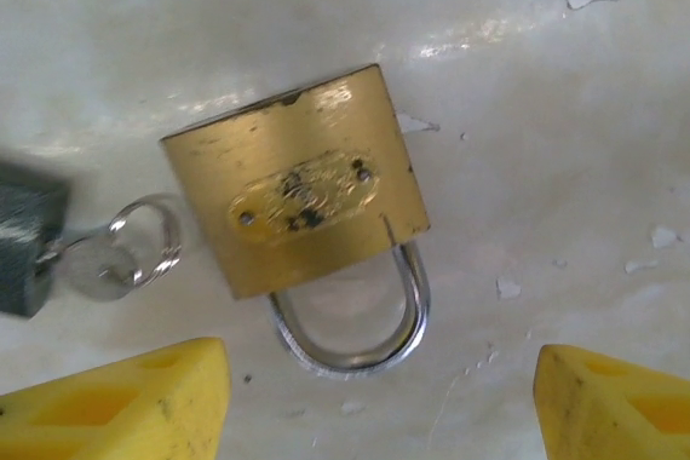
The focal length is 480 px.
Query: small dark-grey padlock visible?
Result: yes
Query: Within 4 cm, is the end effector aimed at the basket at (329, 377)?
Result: This photo doesn't show any basket.
